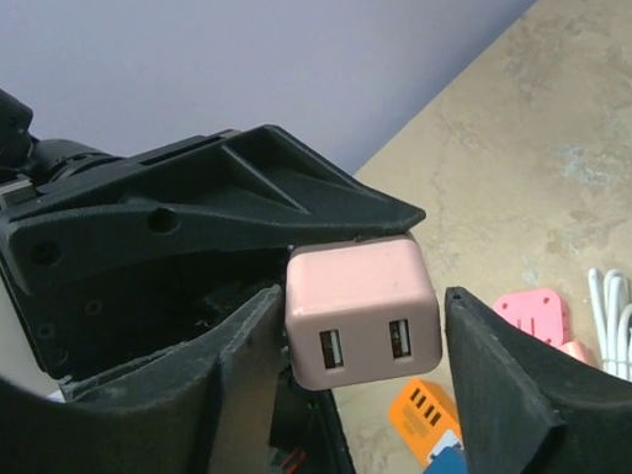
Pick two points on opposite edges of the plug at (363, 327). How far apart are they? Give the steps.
Real span: about 4.0 cm
Edges: (350, 242), (372, 381)
Span in the image = sqrt((372 - 350)^2 + (381 - 242)^2) = 141 px
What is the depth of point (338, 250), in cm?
16.0
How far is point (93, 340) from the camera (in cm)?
17.9
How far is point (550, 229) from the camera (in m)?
0.511
